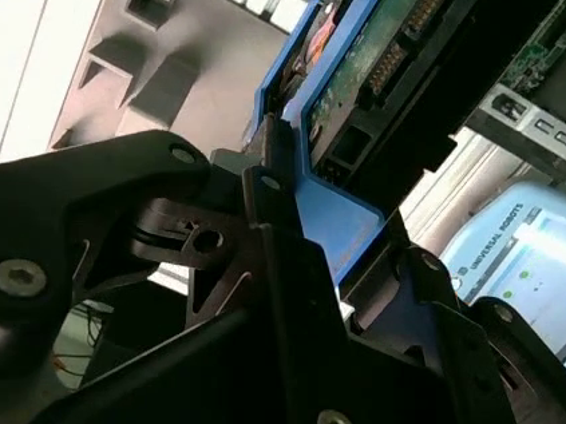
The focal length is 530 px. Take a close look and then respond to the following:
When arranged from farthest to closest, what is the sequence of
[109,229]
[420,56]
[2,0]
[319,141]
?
[2,0], [319,141], [420,56], [109,229]

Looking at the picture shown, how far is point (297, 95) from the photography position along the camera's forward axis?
0.539ft

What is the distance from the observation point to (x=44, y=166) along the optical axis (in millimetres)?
87

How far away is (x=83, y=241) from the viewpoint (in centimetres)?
9.1

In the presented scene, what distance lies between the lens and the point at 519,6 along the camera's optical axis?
0.113 m

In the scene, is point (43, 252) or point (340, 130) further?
point (340, 130)

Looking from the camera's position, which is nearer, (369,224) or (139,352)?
(369,224)

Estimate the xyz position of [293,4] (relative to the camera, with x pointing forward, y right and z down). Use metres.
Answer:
(0.424, 0.009, -0.166)

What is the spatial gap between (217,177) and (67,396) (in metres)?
0.062

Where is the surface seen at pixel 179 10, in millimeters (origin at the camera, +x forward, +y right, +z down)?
(424, -83, -162)

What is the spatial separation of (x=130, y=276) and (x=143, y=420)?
0.046 metres

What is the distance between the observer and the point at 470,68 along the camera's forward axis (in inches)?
4.74

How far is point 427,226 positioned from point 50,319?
499 millimetres

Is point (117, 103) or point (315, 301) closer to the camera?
point (315, 301)

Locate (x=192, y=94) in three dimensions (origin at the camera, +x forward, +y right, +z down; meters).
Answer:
(0.458, -0.079, -0.102)

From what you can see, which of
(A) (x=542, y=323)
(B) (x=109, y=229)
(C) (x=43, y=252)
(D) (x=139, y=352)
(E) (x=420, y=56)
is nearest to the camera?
(C) (x=43, y=252)

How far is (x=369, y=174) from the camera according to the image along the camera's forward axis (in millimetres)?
135

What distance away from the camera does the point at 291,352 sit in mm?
73

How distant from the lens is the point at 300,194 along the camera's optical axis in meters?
0.128

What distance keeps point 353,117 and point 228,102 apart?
34.6 centimetres

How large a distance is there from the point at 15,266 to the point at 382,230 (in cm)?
9.5

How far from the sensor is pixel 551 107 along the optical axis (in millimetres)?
406
